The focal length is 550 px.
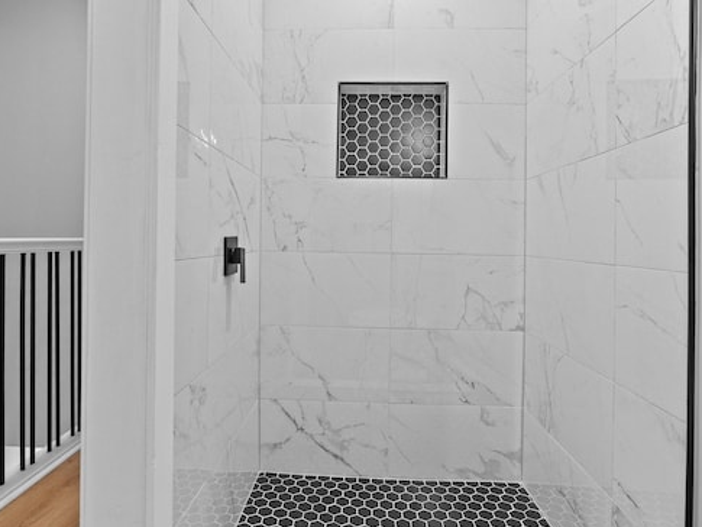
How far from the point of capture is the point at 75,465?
9.11ft

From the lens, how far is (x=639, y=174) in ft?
4.71

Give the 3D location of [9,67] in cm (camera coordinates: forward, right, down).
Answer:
(328, -205, -118)

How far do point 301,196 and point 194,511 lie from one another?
1383 millimetres

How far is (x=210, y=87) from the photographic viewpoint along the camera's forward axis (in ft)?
5.14

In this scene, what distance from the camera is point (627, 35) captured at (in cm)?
150

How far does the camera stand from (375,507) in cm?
214

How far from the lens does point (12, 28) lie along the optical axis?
129 inches

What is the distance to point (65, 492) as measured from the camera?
7.92 ft

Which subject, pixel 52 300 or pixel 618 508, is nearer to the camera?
pixel 618 508

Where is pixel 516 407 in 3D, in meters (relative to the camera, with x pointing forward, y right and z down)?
(2.41, 0.72, 0.63)

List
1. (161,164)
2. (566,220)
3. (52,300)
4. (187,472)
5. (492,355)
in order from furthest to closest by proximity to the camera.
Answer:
1. (52,300)
2. (492,355)
3. (566,220)
4. (187,472)
5. (161,164)

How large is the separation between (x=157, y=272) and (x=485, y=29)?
6.27 feet

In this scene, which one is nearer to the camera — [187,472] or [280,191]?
[187,472]

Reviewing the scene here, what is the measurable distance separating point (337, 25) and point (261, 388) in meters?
1.64

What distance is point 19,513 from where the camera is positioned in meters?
2.24

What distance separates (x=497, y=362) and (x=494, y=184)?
78 cm

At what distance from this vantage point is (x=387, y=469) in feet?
7.97

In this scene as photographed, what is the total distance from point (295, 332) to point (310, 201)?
22.9 inches

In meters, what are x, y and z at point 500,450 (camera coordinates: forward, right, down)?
(2.41, 0.66, 0.83)

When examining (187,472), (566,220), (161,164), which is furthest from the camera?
(566,220)

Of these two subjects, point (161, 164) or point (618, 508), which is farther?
point (618, 508)

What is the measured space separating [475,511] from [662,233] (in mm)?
1332
